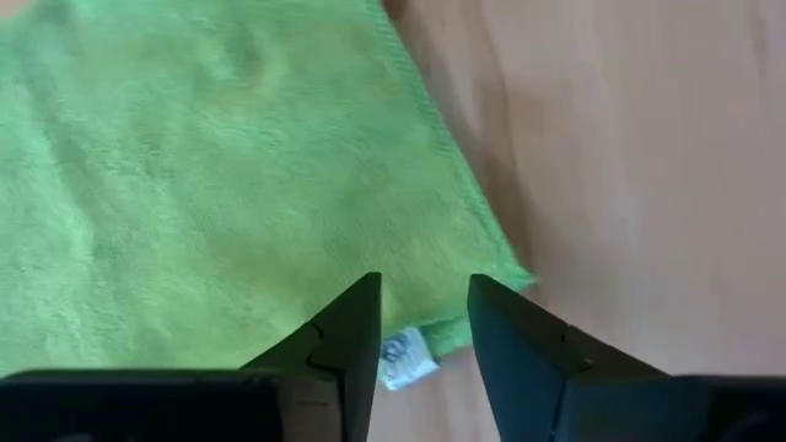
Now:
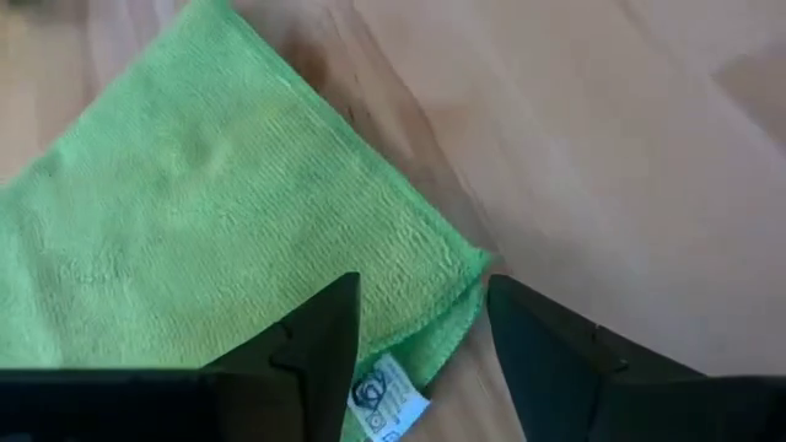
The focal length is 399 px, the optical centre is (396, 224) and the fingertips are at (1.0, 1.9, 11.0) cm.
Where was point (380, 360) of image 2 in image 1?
[407, 329]
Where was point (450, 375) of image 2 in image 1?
[462, 353]
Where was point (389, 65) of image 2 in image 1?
[483, 21]
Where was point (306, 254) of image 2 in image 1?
[354, 213]
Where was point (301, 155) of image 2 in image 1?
[366, 105]
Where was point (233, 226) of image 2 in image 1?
[281, 159]
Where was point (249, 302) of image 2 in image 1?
[290, 242]
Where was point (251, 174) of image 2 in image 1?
[307, 109]
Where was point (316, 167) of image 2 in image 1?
[380, 124]
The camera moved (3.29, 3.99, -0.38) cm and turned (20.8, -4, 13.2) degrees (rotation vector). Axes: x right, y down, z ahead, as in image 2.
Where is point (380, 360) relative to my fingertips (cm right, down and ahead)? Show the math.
In image 1: (407, 329)
Lens distortion: small
With the camera's turn undone = (407, 329) rotated by (-20.8, 4, -13.2) degrees = (487, 499)
Parallax in y = 499 − 360 = 139 px
Pixels from centre = 499 − 224 = 275 px
Depth = (focal length × move down − pixels from centre × move ahead) ÷ parallax = (399 × 3.99 − 275 × (-0.38)) ÷ 139 = (1592.01 − (-104.5)) ÷ 139 = 1696.51 ÷ 139 = 12.2 cm
Right of the camera = (x − centre x) × depth ÷ focal length = (380 − 396) × 12.2 ÷ 399 = -0.5 cm
Down from the camera = (y − centre y) × depth ÷ focal length = (360 − 224) × 12.2 ÷ 399 = 4.2 cm
Offset = (right, down, depth) − fingertips = (-0.5, 4.2, 12.2) − (1.0, 1.9, 11.0) = (-1.5, 2.3, 1.2) cm
Between the fingers? no
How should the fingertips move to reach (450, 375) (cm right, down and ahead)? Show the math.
In image 1: (462, 353)
Lens distortion: small
With the camera's turn undone = (462, 353) rotated by (-20.8, 4, -13.2) degrees = (562, 518)
Parallax in y = 518 − 375 = 143 px
Pixels from centre = 518 − 224 = 294 px
Depth = (focal length × move down − pixels from centre × move ahead) ÷ parallax = (399 × 3.99 − 294 × (-0.38)) ÷ 143 = (1592.01 − (-111.72)) ÷ 143 = 1703.73 ÷ 143 = 11.9 cm
Right of the camera = (x − centre x) × depth ÷ focal length = (450 − 396) × 11.9 ÷ 399 = 1.6 cm
Down from the camera = (y − centre y) × depth ÷ focal length = (375 − 224) × 11.9 ÷ 399 = 4.5 cm
Offset = (right, down, depth) − fingertips = (1.6, 4.5, 11.9) − (1.0, 1.9, 11.0) = (0.6, 2.6, 0.9) cm
Between the fingers? no
